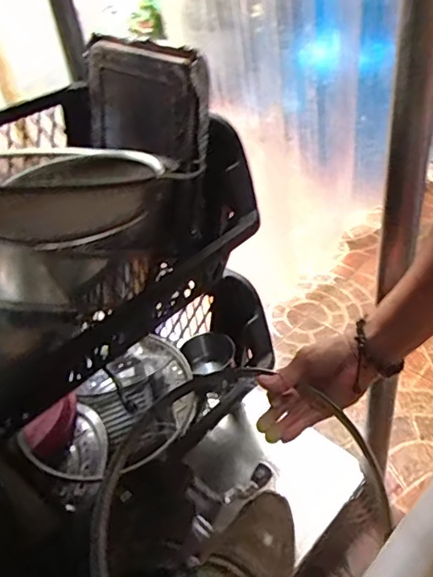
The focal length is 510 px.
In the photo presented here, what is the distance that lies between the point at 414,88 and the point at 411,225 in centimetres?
13.3

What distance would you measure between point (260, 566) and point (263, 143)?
644mm

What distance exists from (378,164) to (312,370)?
2.794ft

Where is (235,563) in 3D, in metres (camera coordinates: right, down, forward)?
(0.025, 0.320, 0.611)

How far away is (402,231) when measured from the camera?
1.545ft

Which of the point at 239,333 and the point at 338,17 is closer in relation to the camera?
the point at 239,333

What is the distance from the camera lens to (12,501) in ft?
2.038

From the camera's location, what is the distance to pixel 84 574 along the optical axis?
652 millimetres

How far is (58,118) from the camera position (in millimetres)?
713

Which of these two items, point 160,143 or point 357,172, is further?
point 357,172

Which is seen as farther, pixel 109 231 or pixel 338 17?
pixel 338 17

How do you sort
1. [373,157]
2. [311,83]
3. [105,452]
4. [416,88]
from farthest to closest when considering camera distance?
1. [373,157]
2. [311,83]
3. [105,452]
4. [416,88]

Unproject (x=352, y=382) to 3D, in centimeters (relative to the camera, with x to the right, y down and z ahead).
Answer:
(13.1, 8.8, 47.6)

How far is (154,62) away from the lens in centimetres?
57.5

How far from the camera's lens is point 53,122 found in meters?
0.711

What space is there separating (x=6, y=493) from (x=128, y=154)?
0.421m

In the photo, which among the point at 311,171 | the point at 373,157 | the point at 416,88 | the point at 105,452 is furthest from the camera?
the point at 373,157

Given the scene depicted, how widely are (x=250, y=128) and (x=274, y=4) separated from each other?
0.196m

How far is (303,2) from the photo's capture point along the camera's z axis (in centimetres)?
80.6

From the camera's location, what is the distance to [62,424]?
2.324 ft

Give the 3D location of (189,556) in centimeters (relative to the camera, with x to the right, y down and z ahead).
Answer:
(-2.9, 31.6, 62.6)

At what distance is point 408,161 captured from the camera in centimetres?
42.4

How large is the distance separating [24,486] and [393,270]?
0.485 m
